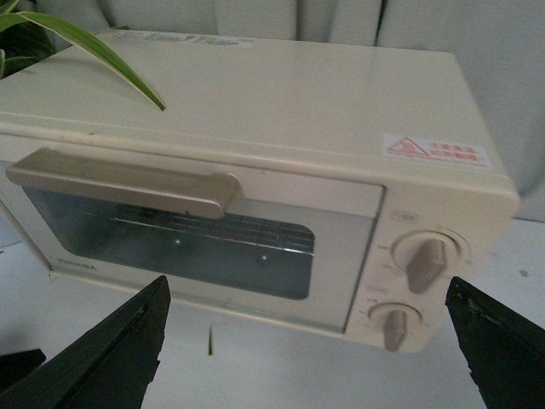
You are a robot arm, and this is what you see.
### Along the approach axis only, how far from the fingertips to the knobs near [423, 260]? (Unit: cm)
7.4 cm

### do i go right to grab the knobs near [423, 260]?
yes

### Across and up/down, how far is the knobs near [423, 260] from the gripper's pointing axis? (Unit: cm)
right 7.6 cm; down 5.0 cm

